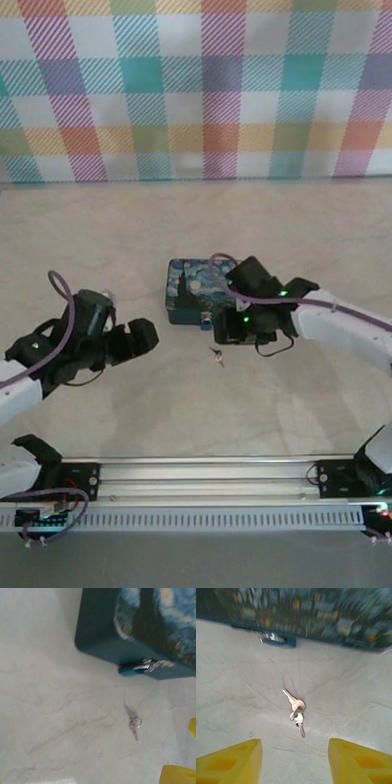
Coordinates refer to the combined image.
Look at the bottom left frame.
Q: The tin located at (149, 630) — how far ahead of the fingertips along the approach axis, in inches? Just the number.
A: 4.9
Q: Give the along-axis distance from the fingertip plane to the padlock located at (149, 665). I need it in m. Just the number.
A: 0.153
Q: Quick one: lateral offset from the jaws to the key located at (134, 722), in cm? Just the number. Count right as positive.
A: 8.2
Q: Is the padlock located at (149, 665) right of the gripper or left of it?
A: right
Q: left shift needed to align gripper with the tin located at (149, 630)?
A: nope
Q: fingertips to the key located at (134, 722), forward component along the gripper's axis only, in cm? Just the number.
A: 16.9
